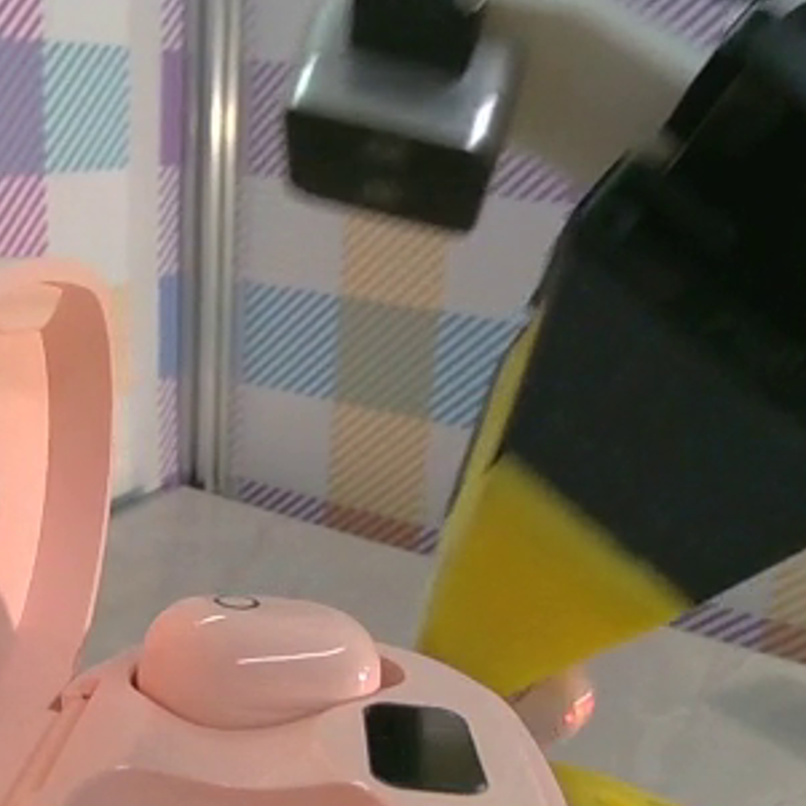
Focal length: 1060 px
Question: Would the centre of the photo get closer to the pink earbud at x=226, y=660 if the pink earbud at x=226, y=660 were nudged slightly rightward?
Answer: yes

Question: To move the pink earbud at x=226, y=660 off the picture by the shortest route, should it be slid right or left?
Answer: left

